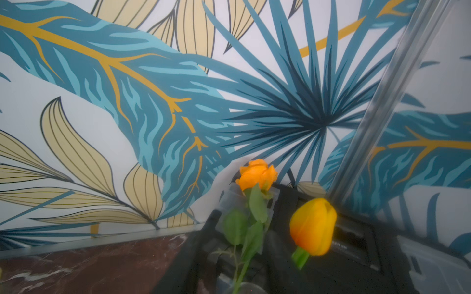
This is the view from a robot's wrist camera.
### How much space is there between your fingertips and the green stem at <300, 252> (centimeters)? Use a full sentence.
Distance from the claw tips to the green stem at <300, 252> is estimated at 9.2 cm.

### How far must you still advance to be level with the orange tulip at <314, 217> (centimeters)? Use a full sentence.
Measured along the approach axis, the fingertips are short of the orange tulip at <314, 217> by 3.5 cm.

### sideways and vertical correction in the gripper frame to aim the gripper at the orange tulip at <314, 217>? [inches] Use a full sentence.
The gripper should go 2.7 in to the right and 0.9 in down.

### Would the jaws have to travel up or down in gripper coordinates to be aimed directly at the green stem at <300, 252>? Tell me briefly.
Shift down.

